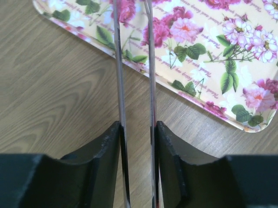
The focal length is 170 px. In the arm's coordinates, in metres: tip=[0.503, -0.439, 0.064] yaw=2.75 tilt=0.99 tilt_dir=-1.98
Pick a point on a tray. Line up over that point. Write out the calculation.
Tray: at (208, 52)
Where the gripper would land: (137, 124)
Offset right in the image ≈ 0.083 m
Offset up in the image ≈ 0.084 m
Image right, in the arm's axes = (cos(yaw), sin(yaw)) = (cos(2.75), sin(2.75)) = (-0.924, 0.382)
Image up, in the arm's axes = (-sin(yaw), cos(yaw)) = (-0.382, -0.924)
Move = offset right × image right + offset up × image up = 0.083 × (-0.924, 0.382) + 0.084 × (-0.382, -0.924) = (-0.109, -0.046) m
Target = tip + move = (0.503, -0.439) + (-0.109, -0.046) = (0.394, -0.485) m
Distance to move = √((-0.109)² + (-0.046)²) = 0.118 m
Lined up before moving (within 0.02 m)? 0.118 ≥ 0.02, so no
